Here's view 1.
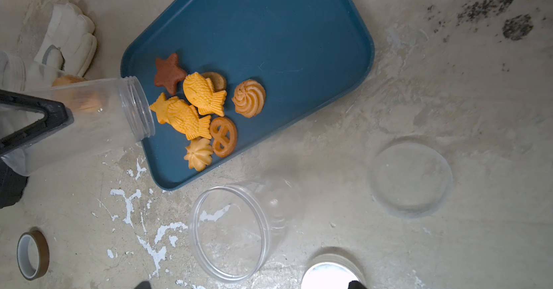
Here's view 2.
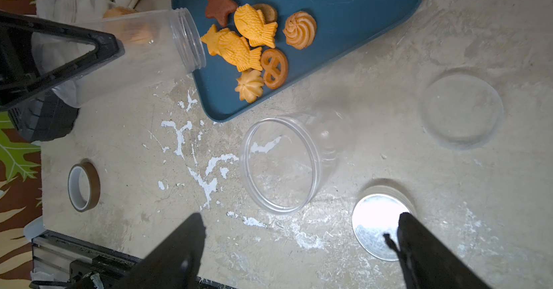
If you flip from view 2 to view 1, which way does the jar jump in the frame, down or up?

down

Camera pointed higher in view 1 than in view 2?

yes

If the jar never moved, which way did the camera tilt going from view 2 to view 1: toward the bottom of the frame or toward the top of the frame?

toward the top of the frame

